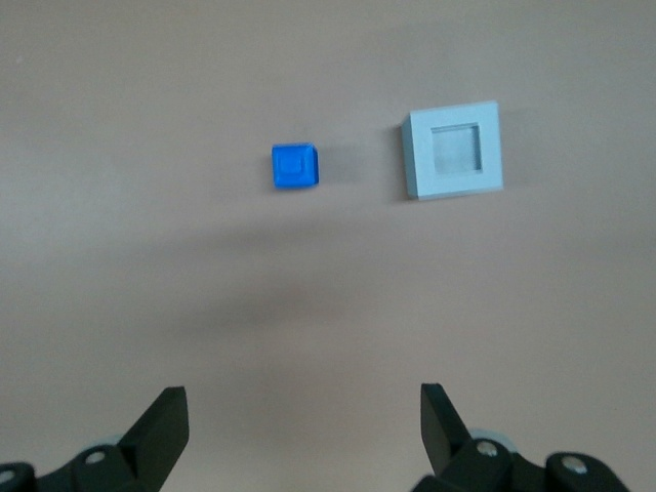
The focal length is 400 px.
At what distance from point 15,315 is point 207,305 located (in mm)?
274

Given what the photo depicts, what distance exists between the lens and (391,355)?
0.530 meters

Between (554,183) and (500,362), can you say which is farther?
(500,362)

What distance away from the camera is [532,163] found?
0.486 meters

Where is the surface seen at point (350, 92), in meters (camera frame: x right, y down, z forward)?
(0.021, -0.189, 0.483)

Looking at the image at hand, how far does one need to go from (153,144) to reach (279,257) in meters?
0.217

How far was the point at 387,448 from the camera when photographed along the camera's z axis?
55.1 centimetres

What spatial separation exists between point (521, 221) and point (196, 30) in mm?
468

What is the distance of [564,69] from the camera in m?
0.468

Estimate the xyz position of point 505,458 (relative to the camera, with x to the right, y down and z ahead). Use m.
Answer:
(0.041, 0.050, 0.092)

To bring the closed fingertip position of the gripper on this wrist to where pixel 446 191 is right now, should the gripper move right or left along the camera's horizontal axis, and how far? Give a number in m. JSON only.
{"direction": "right", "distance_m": 0.132}

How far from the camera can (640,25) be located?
45.7 centimetres

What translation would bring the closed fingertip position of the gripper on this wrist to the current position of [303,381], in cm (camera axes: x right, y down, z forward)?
(-3.0, 13.2, 38.7)

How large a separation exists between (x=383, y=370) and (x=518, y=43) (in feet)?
1.451

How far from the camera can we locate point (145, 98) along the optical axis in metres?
0.494

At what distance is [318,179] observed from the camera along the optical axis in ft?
1.632

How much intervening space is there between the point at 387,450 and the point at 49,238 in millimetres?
547

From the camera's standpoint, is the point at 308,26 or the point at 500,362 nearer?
the point at 308,26

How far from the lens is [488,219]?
1.635 ft

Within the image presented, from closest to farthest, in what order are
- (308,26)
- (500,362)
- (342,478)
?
(308,26) → (500,362) → (342,478)

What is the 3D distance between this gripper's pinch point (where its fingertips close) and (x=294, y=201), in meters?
0.370

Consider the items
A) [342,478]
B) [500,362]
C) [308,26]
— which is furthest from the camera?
[342,478]

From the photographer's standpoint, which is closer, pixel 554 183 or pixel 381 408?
pixel 554 183

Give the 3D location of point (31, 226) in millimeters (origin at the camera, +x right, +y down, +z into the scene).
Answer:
(-405, -28, 525)

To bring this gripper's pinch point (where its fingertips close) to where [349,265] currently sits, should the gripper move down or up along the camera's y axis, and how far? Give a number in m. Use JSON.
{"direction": "up", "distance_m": 0.028}

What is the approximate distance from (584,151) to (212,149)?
0.463 m

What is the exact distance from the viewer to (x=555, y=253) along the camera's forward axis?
1.644 feet
